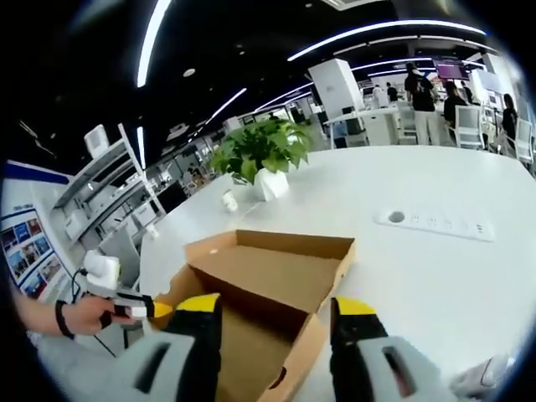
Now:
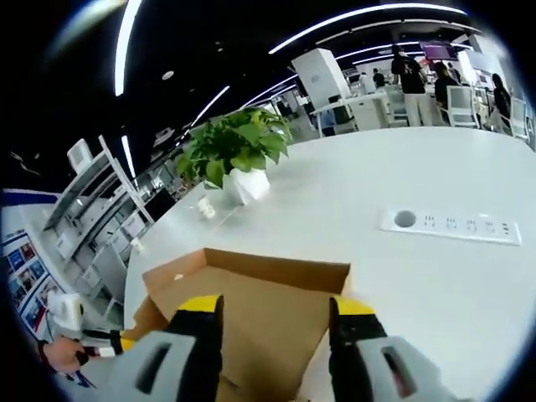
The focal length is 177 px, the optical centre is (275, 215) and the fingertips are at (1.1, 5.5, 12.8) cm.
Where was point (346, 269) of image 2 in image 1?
[350, 241]
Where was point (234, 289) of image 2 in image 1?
[258, 261]
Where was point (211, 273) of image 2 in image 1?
[240, 250]
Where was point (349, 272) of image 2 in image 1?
[352, 244]
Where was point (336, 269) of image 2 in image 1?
[342, 241]
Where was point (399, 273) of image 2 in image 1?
[389, 251]
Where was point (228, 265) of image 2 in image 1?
[255, 243]
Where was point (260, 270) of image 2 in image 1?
[281, 245]
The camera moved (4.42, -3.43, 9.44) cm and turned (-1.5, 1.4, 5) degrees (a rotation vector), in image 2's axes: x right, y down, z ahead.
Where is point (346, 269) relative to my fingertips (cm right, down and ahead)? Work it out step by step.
In image 1: (350, 241)
Lens distortion: too large to triangulate
Depth by eye ≈ 17.6 cm
Right of the camera ≈ 7.7 cm
Down from the camera ≈ 5.9 cm
Offset = (right, down, depth) - fingertips = (7.7, 5.9, 17.6) - (1.1, 5.5, 12.8) = (6.6, 0.4, 4.8) cm
Would closing now pinch that exact spot? no
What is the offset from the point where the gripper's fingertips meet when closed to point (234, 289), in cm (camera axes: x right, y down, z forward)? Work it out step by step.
In image 1: (258, 261)
Lens distortion: too large to triangulate
Depth by eye ≈ 23.8 cm
Right of the camera ≈ -6.1 cm
Down from the camera ≈ 10.9 cm
Offset = (right, down, depth) - fingertips = (-6.1, 10.9, 23.8) - (1.1, 5.5, 12.8) = (-7.2, 5.4, 11.0) cm
Would closing now pinch that exact spot? no
